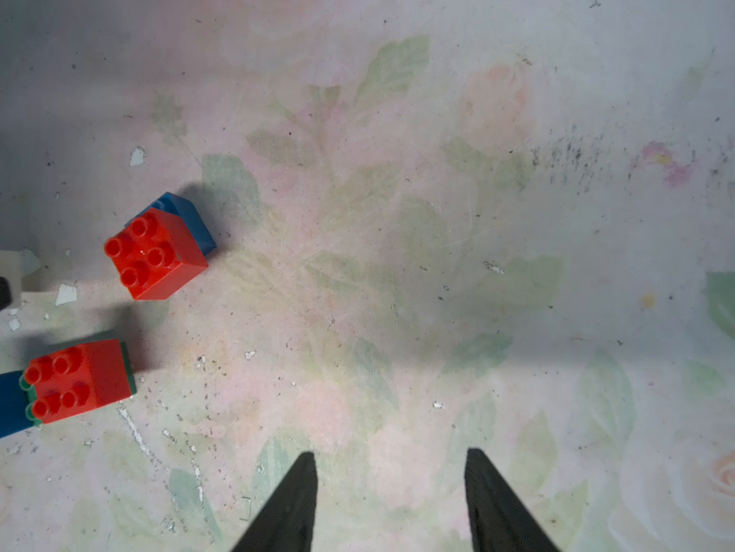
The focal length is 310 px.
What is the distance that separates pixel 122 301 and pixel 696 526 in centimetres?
34.8

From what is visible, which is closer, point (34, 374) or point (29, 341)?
point (34, 374)

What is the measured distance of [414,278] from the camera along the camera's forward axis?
17.8 cm

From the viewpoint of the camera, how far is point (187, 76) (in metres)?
0.207

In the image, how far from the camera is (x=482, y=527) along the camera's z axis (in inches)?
2.98

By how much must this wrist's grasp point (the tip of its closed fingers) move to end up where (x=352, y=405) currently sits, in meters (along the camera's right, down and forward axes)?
(-0.013, 0.017, 0.086)

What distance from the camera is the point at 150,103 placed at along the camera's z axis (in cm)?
21.0

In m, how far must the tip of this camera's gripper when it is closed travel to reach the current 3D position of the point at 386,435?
0.088

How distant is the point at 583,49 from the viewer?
0.170 meters

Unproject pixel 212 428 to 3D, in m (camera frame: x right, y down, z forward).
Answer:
(-0.094, 0.087, 0.192)

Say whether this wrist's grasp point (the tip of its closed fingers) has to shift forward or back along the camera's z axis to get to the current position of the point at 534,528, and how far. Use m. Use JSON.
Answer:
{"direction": "back", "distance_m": 0.032}

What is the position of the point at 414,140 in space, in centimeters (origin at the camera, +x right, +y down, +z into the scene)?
(2.8, -7.3, 18.2)

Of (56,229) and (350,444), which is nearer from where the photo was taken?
(350,444)

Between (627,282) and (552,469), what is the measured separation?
103 mm

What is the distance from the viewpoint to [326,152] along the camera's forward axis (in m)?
0.190

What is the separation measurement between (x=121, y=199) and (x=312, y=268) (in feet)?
0.442

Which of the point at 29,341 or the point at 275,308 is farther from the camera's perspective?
the point at 29,341

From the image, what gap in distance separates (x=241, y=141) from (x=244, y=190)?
1.13 inches

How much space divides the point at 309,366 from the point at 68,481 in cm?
17.5

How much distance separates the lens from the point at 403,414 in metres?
0.175

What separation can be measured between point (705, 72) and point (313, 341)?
0.255m

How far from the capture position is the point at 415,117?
18.3cm

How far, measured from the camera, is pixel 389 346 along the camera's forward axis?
0.583 feet

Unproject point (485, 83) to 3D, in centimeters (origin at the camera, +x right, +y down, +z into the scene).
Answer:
(6.8, -10.3, 17.8)

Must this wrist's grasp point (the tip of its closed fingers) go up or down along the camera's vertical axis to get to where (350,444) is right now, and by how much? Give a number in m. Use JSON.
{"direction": "down", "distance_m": 0.038}
